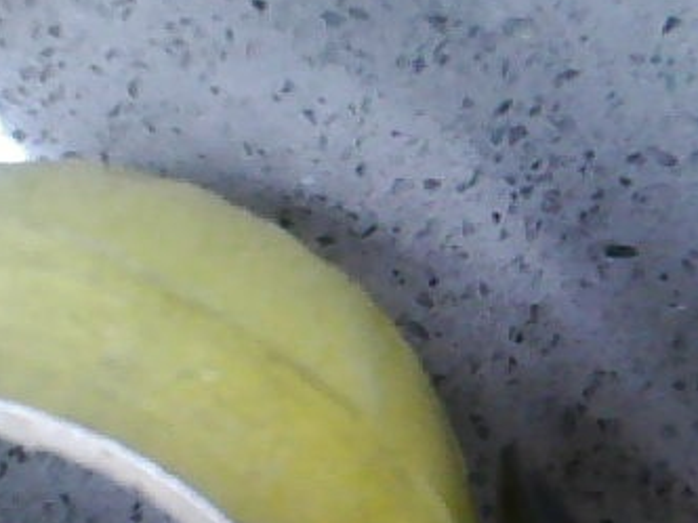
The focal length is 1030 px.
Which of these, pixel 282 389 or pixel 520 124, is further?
pixel 520 124

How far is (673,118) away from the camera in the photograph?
166 mm

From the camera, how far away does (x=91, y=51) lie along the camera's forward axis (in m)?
0.167

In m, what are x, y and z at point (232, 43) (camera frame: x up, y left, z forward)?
(0.035, 0.019, 0.167)

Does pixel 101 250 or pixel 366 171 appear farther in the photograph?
pixel 366 171

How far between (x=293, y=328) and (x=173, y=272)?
0.013 meters

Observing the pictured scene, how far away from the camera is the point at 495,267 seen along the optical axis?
167 mm

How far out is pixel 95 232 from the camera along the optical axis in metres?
0.086

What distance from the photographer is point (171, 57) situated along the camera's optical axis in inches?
6.58

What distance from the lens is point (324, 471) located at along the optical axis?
0.275 feet

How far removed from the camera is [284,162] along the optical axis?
16.7cm

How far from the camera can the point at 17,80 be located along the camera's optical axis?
168 millimetres

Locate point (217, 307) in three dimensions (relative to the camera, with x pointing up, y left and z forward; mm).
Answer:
(-4, 11, 85)

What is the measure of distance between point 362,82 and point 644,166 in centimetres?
4.8

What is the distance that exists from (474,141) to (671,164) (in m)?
0.032

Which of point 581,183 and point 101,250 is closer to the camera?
point 101,250

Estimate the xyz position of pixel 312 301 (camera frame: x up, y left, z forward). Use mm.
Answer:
(-4, 4, 108)

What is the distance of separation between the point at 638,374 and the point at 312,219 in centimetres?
5.9

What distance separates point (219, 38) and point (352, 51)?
21mm

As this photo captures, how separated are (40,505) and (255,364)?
100 mm

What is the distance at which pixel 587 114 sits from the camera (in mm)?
167
